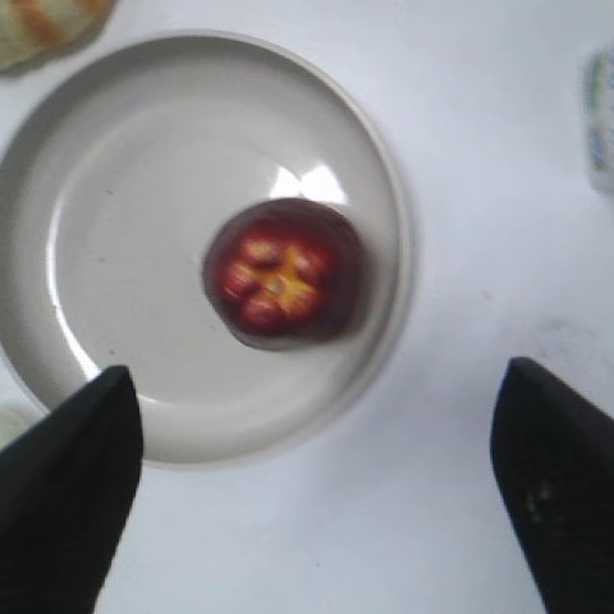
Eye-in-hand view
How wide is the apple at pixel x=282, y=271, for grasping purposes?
About 72 mm across.
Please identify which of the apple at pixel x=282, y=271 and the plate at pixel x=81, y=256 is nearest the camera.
Going with the apple.
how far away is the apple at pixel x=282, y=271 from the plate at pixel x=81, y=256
The distance is about 122 mm.
